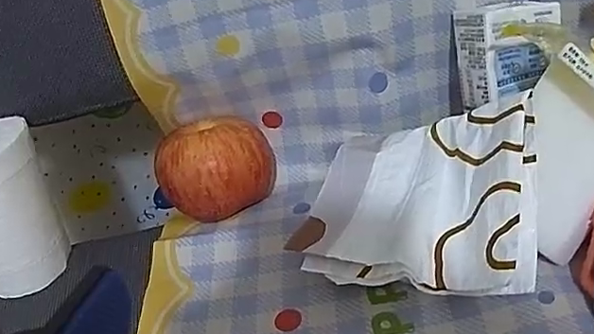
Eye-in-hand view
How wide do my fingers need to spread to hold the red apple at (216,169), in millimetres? 84 millimetres
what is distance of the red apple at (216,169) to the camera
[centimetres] 37.1 centimetres
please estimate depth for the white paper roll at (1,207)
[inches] 12.3 inches
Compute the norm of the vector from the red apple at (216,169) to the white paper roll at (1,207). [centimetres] 14.6 centimetres
